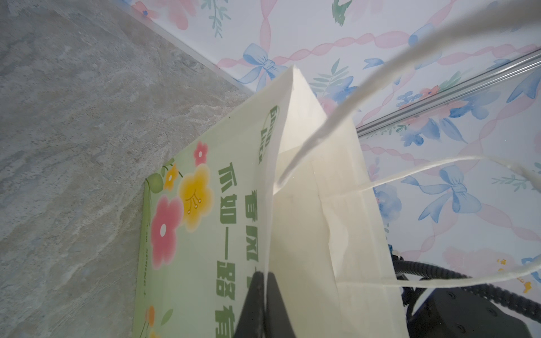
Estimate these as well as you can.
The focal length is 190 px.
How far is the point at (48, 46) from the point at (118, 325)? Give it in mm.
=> 336 millimetres
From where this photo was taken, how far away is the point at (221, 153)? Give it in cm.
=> 15.0 centimetres
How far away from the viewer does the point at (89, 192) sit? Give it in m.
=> 0.232 metres
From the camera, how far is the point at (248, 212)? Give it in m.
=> 0.114 metres
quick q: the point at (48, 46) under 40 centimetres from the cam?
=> Yes
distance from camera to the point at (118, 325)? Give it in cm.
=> 22.1 centimetres
